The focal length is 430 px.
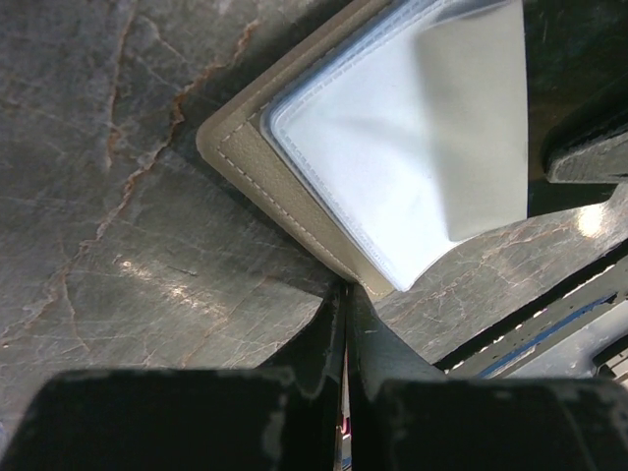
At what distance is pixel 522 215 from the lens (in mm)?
132

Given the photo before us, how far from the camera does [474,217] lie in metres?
0.128

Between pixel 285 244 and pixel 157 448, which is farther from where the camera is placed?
pixel 285 244

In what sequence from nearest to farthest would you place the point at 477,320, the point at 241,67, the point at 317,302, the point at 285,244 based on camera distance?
the point at 241,67
the point at 285,244
the point at 317,302
the point at 477,320

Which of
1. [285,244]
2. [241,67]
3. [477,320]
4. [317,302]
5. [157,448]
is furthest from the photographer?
[477,320]

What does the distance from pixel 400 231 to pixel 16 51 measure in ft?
0.297

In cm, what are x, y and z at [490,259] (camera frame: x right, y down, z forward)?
(7.9, 1.0, 18.3)

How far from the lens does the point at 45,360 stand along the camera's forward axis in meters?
0.115

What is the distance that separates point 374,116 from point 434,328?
6.14 inches

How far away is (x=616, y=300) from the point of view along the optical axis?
33.1 centimetres

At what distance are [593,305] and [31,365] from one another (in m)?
0.354

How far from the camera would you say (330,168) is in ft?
0.311

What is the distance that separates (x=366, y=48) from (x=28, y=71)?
5.5 cm

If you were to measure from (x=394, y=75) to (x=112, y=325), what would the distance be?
0.094 metres

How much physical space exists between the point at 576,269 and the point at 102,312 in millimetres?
250

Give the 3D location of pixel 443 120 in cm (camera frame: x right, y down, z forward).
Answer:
(3.0, -2.7, 9.7)

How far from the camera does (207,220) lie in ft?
0.335

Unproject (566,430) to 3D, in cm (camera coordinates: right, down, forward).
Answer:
(1.8, 1.4, 2.9)

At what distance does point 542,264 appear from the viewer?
0.213 meters

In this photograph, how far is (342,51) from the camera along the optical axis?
3.12 inches

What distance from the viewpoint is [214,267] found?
0.378 feet

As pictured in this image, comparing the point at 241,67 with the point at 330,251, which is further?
the point at 330,251

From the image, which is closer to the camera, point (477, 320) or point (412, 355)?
point (412, 355)
